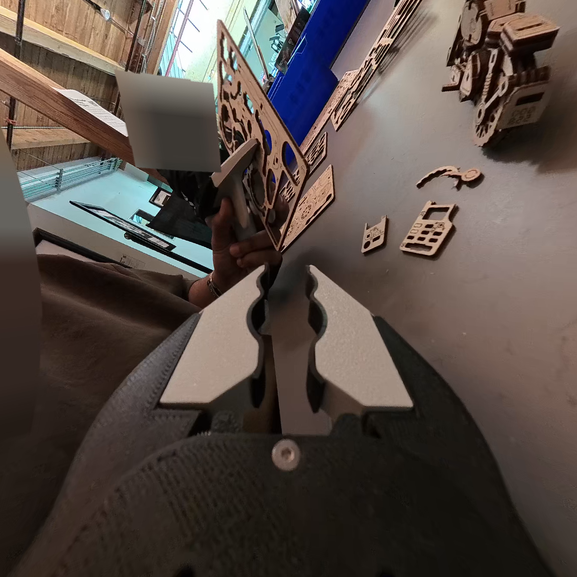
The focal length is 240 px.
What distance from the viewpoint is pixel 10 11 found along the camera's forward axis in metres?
2.366

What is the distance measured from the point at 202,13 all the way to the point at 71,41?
116.76 inches

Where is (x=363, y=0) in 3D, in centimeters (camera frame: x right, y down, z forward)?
(19.9, -76.0, 63.9)

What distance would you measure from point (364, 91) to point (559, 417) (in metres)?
0.449

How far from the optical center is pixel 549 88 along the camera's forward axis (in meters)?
0.105

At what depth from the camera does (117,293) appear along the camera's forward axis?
339 mm

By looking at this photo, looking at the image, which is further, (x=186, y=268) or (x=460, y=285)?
(x=186, y=268)

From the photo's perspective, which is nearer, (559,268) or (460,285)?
(559,268)

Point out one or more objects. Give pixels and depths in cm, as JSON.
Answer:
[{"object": "wooden locomotive model", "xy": [502, 65], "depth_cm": 11.9}, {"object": "desk", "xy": [468, 343], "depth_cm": 11.1}]

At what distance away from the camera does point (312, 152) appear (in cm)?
45.8

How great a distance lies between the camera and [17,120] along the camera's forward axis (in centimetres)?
328.4

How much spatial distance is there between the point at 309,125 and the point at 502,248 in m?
0.578

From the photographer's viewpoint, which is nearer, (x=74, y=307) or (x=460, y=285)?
(x=460, y=285)

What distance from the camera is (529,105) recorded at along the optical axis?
0.362ft

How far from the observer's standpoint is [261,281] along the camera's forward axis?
0.118 meters

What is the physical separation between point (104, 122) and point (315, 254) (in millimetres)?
2031

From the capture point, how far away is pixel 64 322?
0.260 m

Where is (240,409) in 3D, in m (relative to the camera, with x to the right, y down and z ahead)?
(-0.014, 0.036, 0.072)
